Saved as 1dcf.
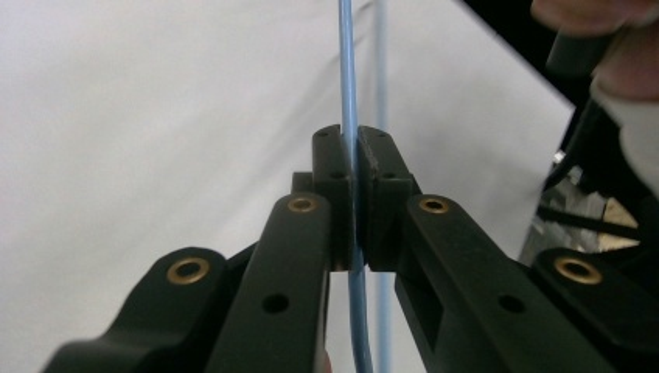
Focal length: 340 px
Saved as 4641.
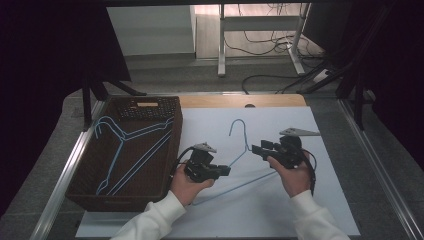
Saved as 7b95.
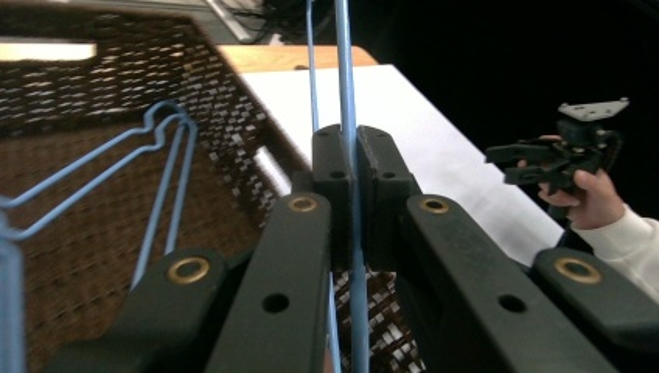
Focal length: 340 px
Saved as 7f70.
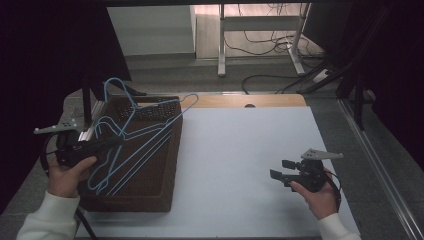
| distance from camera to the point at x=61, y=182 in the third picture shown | 11 in. |
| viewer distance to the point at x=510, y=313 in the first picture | 2 in. |
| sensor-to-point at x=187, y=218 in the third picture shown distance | 13 in. |
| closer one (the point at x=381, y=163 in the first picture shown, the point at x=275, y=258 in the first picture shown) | The point at x=275, y=258 in the first picture shown. |
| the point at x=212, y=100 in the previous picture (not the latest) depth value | 13 in. |
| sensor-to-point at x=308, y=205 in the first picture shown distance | 3 in. |
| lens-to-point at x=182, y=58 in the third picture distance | 14 in. |
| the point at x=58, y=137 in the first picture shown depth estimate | 7 in. |
